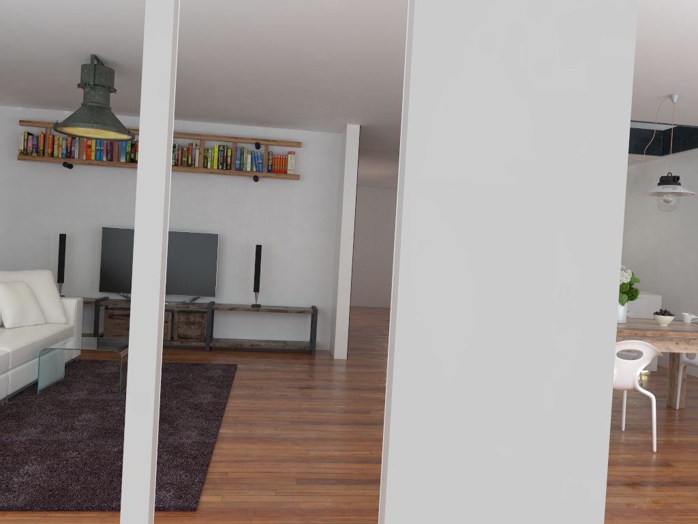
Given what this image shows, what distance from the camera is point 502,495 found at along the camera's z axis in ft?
6.86

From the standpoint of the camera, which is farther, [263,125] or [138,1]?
[263,125]

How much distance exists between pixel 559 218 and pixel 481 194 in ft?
0.96

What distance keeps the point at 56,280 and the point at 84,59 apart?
2932mm

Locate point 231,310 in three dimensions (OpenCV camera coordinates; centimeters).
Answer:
(-127, 52, 653)

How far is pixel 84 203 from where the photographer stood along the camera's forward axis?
21.8 ft

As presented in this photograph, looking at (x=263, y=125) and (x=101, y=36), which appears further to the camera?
(x=263, y=125)

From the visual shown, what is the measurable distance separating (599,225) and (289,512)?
5.82 ft

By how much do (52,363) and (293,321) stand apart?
288 cm

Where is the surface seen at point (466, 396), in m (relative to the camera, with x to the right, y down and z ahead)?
(0.40, 0.46, 2.06)

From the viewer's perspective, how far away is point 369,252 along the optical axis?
12.7 meters

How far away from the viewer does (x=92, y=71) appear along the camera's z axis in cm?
444

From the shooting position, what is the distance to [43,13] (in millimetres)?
3691

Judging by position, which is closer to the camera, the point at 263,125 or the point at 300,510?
the point at 300,510

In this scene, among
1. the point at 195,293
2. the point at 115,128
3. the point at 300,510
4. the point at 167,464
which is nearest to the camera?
the point at 300,510

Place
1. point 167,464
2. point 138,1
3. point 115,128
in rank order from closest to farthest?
point 167,464 < point 138,1 < point 115,128

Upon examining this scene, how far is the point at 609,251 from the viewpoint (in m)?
2.12

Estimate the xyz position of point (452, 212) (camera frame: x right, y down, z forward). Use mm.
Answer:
(348, -167, 2040)

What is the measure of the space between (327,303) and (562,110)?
16.8ft

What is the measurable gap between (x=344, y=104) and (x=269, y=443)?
3.23 meters

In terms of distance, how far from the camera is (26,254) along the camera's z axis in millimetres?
6571

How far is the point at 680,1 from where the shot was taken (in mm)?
3022

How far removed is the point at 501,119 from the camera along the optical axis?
2052 mm
